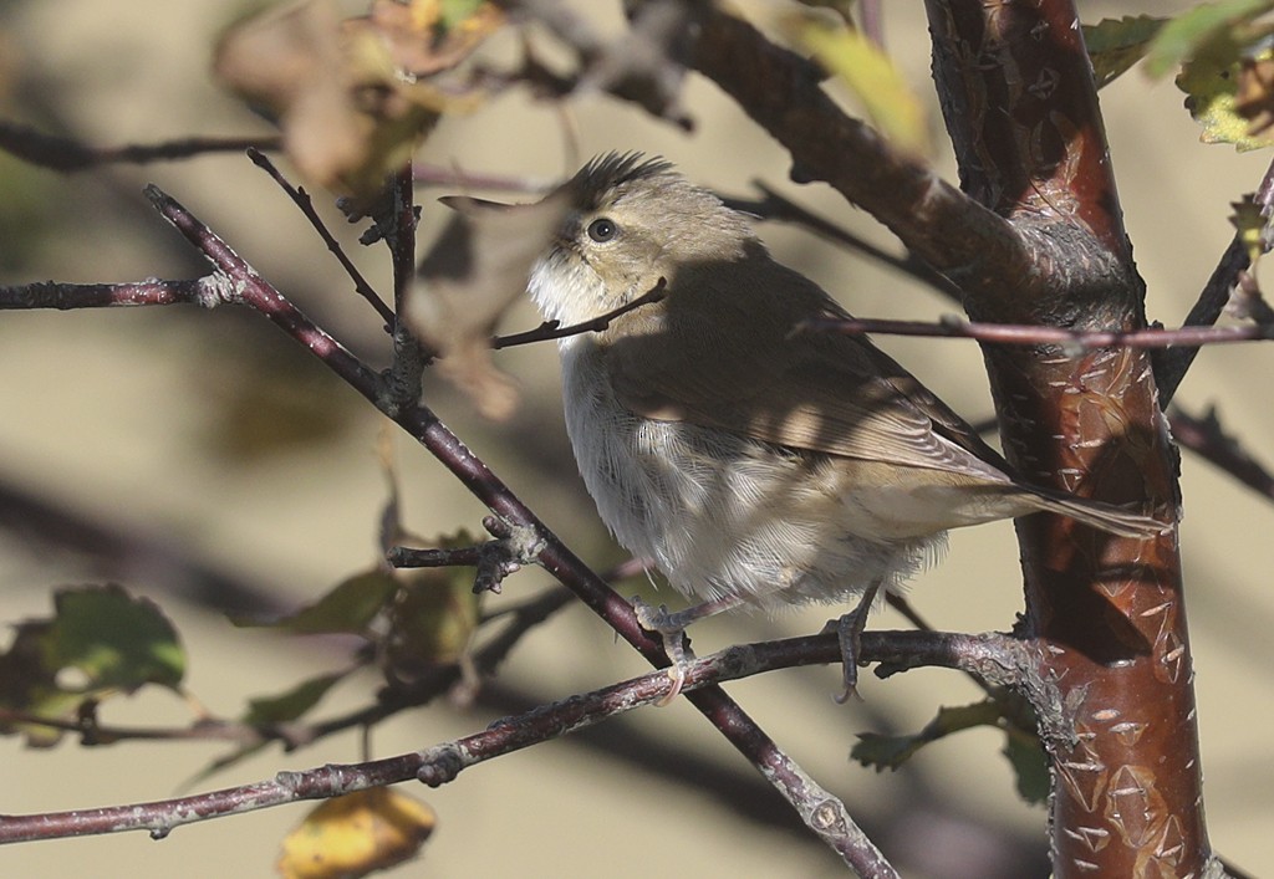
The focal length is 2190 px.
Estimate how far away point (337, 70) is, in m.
0.25
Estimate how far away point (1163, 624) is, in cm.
34.8
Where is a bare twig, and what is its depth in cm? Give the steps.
Location: (549, 553)
Endpoints: (152, 187), (891, 874)
Apparent span = sqrt((891 - 152)**2 + (874 - 187)**2) = 1009 px
Physical span ~ 15.5 cm
Depth = focal length * physical span / apparent span = 2190 * 15.5 / 1009 = 33.6 cm
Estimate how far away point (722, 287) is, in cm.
44.9
